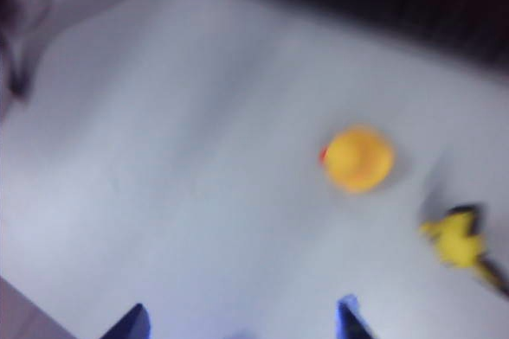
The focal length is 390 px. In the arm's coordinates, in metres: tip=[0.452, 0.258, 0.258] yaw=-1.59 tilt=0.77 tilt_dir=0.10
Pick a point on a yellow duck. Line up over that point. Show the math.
Yellow duck: pixel (358, 158)
Where the gripper would land: (302, 261)
Error right in the picture ≈ 0.043 m
Error up in the picture ≈ 0.074 m
Picture right, in the arm's axes = (cos(yaw), sin(yaw)) = (cos(-1.59), sin(-1.59)) = (-0.019, -1.000)
Picture up, in the arm's axes = (-sin(yaw), cos(yaw)) = (1.000, -0.019)
Move = error right * picture right + error up * picture up = 0.043 * (-0.019, -1.000) + 0.074 * (1.000, -0.019) = (0.073, -0.044) m
Goal = tip + move = (0.452, 0.258) + (0.073, -0.044) = (0.525, 0.214) m
Distance to move = sqrt(0.073^2 + (-0.044)^2) = 0.085 m
Lined up before the move (within 0.02 m)? 0.085 >= 0.02, so no
